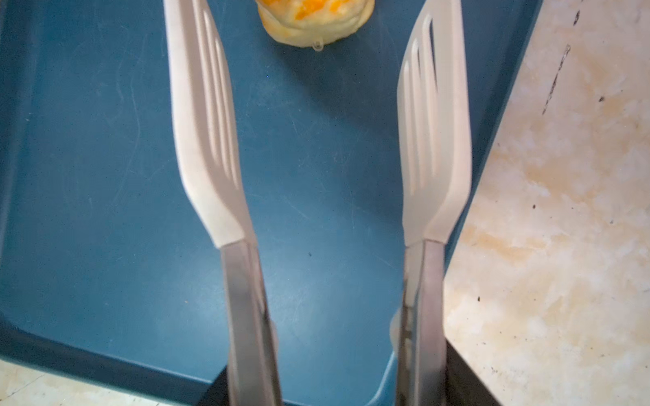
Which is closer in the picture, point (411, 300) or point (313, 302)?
point (411, 300)

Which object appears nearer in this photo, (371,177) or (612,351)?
(371,177)

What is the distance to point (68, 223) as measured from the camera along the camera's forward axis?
17.2 centimetres

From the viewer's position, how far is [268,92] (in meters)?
0.16

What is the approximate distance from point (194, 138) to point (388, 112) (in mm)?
122

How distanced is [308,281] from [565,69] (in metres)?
0.20

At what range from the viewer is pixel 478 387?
0.202 ft

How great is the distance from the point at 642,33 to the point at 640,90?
0.03m

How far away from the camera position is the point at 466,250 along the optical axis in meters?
0.18

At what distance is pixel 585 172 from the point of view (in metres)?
0.17

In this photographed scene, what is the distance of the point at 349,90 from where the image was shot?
0.16 meters

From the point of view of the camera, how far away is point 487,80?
15.7cm

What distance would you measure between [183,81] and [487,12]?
0.568ft

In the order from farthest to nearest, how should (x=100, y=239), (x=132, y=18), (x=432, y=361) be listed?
(x=100, y=239)
(x=132, y=18)
(x=432, y=361)

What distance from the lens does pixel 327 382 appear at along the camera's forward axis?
0.621 ft

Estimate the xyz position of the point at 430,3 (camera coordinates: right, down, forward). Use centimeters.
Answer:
(3.8, -6.8, 9.5)

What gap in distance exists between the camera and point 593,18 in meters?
0.16

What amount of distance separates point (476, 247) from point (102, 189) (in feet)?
0.77

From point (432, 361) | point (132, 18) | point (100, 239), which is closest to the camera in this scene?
point (432, 361)

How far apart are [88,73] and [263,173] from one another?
108 mm

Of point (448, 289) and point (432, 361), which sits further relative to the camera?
point (448, 289)

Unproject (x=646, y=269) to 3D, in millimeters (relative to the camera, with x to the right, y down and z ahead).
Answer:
(229, 44, 181)

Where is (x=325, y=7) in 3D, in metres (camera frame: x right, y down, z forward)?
(0.001, -0.076, 0.111)
